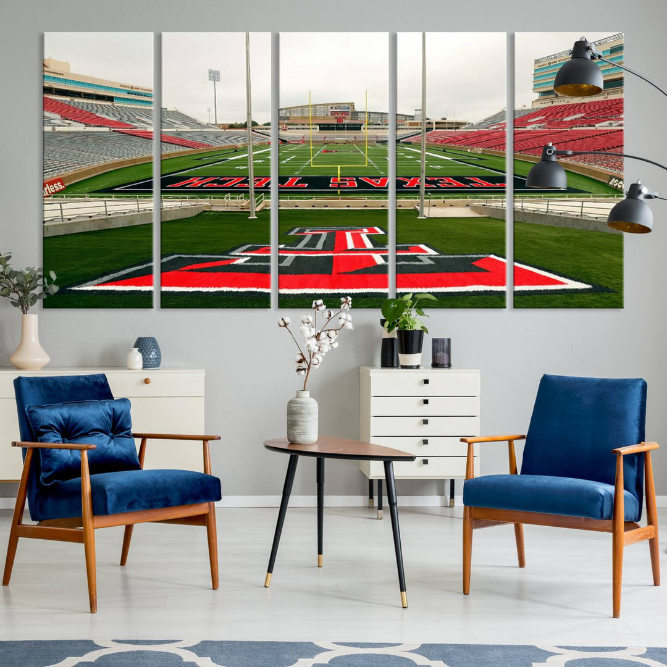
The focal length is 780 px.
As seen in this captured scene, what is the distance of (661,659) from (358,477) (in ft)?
9.05

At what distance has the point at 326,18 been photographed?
5199mm

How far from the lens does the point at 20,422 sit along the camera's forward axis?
350cm

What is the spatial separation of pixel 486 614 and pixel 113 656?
1.42m

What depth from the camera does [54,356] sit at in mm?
5145

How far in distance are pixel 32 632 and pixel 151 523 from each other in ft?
6.11

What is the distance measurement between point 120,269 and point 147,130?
950 mm

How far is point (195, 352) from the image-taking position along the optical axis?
5191 millimetres

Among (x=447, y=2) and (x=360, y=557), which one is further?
(x=447, y=2)

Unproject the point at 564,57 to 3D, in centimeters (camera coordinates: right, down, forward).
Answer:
(154, -184, 521)

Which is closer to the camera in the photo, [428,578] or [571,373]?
[428,578]

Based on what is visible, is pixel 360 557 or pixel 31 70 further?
pixel 31 70

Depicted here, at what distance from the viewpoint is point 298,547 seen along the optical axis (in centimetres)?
411

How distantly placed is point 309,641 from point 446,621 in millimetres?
563

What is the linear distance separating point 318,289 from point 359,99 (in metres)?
1.30

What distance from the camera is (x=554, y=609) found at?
3156mm

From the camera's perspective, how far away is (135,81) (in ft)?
17.0

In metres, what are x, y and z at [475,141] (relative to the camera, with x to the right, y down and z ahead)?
(0.96, -1.30, 5.29)

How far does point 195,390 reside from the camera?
4832 mm

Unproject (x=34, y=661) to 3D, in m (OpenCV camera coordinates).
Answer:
(-0.98, 1.08, 2.57)

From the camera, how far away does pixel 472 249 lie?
5273 mm
